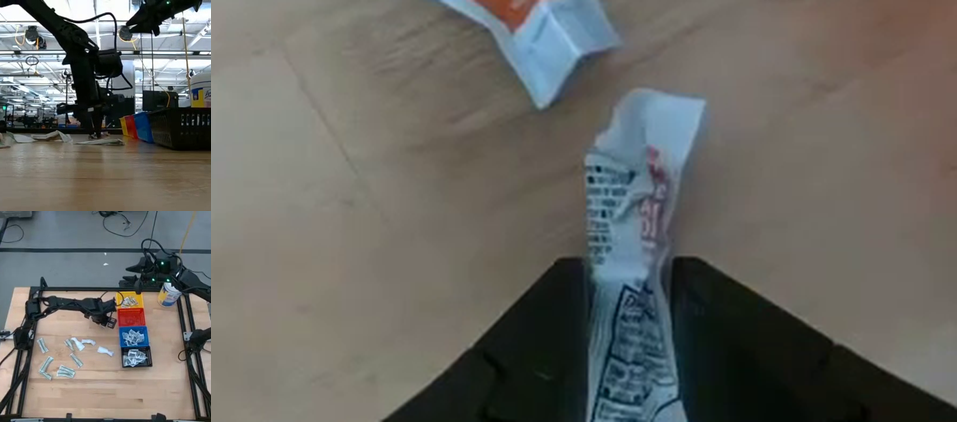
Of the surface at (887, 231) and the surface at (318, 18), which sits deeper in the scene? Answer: surface at (887, 231)
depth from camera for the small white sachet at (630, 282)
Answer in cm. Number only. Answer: 10.1
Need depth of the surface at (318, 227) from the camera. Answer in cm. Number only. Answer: 9.6
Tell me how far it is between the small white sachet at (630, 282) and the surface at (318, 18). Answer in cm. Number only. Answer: 5.6
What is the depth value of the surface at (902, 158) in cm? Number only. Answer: 10.9
